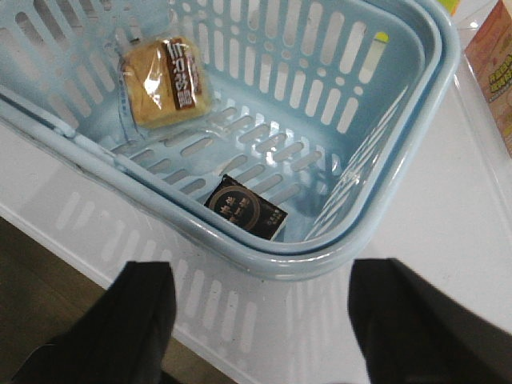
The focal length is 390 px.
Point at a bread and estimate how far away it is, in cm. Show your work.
Pixel: (162, 70)
Edges: (155, 40), (174, 122)
Apparent span = sqrt((174 - 155)^2 + (122 - 40)^2) = 84 px
Physical span ≈ 8.4 cm
Distance from the camera = focal length * physical span / apparent span = 390 * 8.4 / 84 = 39.0 cm
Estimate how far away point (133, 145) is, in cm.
42.6
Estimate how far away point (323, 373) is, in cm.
34.6
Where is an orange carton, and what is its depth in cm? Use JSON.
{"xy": [490, 50], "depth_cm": 44.7}
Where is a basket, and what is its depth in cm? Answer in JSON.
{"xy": [330, 87], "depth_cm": 37.4}
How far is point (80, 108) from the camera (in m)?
0.399
